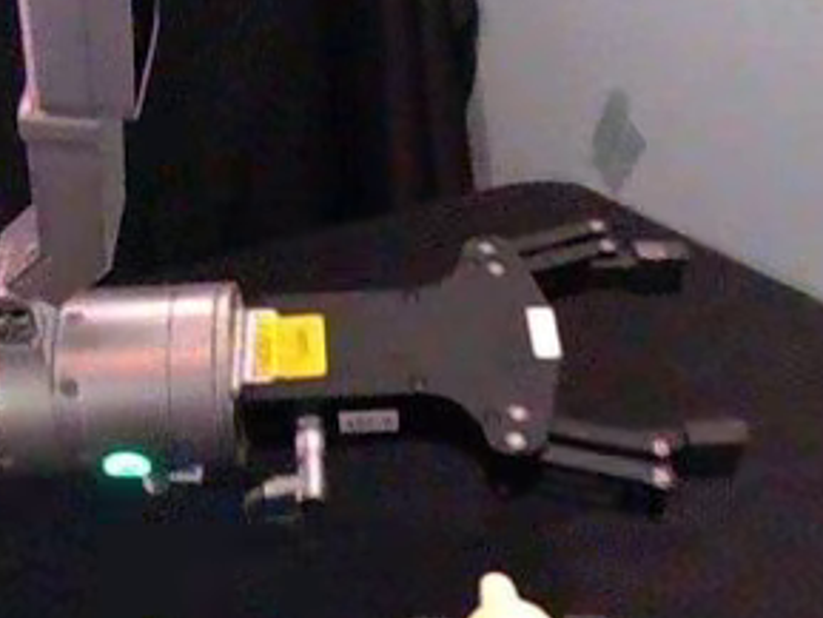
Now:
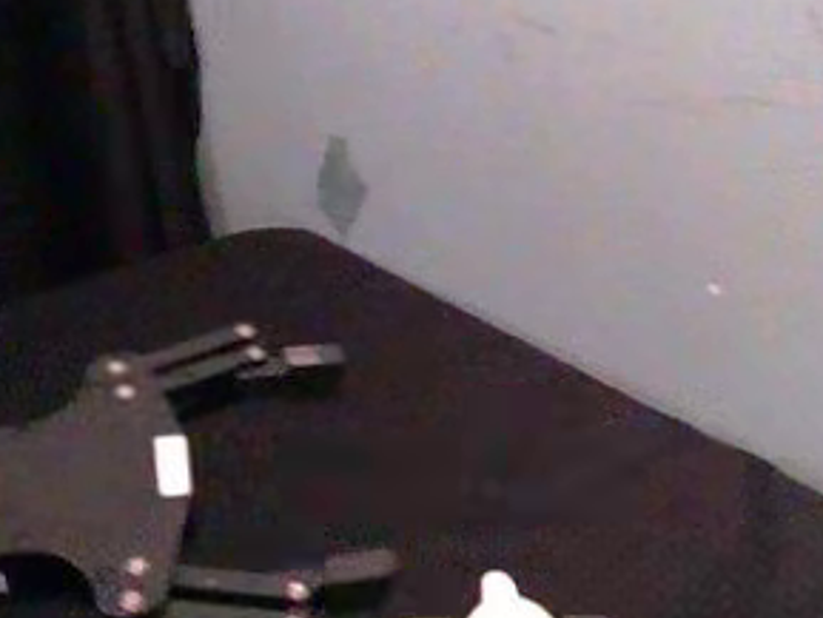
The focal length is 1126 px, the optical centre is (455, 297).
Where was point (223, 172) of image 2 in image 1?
[494, 127]
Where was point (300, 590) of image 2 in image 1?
[663, 448]
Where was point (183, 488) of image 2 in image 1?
[555, 352]
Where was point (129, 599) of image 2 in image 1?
[514, 439]
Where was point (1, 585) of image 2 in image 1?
[393, 423]
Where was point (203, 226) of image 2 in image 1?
[469, 180]
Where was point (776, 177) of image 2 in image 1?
out of view
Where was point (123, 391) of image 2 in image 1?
[495, 268]
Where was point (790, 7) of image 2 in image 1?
out of view
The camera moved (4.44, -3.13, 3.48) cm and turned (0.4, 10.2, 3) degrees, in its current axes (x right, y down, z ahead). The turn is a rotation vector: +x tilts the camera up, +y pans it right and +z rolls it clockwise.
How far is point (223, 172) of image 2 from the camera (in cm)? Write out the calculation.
Same point in image 1: (494, 127)
Lens distortion: small
Corrected for the turn = (494, 127) rotated by (-0.4, -10.2, -3) degrees = (284, 137)
Parallax in x = 284 - 223 = 61 px
Pixels from centre = 284 - 455 = -171 px
Depth = (focal length * move right - pixels from centre * move ahead) / parallax = (1126 * 4.44 - (-171) * 3.48) / 61 = (4999.44 - (-595.08)) / 61 = 5594.52 / 61 = 91.7 cm
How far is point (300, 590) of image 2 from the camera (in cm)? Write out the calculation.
Same point in image 1: (663, 448)
Lens distortion: small
Corrected for the turn = (663, 448) rotated by (-0.4, -10.2, -3) degrees = (468, 448)
Parallax in x = 468 - 300 = 168 px
Pixels from centre = 468 - 455 = 13 px
Depth = (focal length * move right - pixels from centre * move ahead) / parallax = (1126 * 4.44 - 13 * 3.48) / 168 = (4999.44 - 45.24) / 168 = 4954.2 / 168 = 29.5 cm
